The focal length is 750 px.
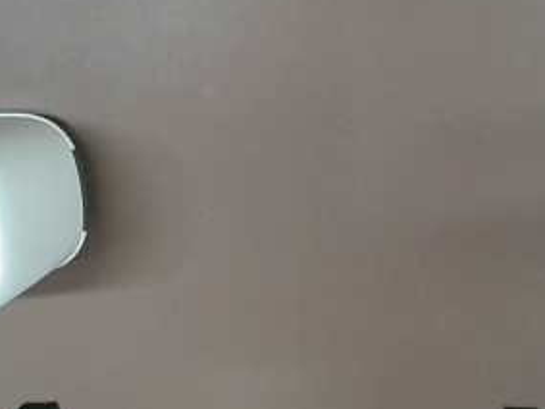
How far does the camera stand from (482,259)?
0.634m

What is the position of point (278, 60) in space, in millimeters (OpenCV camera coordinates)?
(5, -120, 618)

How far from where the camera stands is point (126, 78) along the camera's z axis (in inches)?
24.96

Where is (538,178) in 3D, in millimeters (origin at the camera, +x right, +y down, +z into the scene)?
(225, -22, 616)

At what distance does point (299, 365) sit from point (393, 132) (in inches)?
8.77

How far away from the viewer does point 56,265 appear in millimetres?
616

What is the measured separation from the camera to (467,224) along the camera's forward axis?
0.630 metres

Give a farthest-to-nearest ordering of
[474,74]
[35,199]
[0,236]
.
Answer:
[474,74], [35,199], [0,236]

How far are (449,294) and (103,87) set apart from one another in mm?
345

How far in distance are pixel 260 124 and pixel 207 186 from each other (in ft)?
0.232

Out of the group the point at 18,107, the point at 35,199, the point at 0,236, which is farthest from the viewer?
the point at 18,107

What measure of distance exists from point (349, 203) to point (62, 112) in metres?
0.256

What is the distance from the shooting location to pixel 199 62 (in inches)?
24.61

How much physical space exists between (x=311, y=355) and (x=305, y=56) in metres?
0.261

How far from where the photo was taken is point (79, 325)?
2.241ft

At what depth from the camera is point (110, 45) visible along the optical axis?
24.79 inches

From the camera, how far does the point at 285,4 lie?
608 mm

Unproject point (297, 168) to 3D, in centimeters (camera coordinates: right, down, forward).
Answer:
(2.2, -3.1, 63.5)

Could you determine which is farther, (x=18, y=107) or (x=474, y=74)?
(x=18, y=107)

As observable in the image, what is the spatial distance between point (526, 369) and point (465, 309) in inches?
3.08

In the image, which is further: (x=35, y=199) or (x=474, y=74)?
(x=474, y=74)

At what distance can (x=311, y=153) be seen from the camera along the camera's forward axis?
63.1cm

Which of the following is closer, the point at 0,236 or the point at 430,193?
the point at 0,236
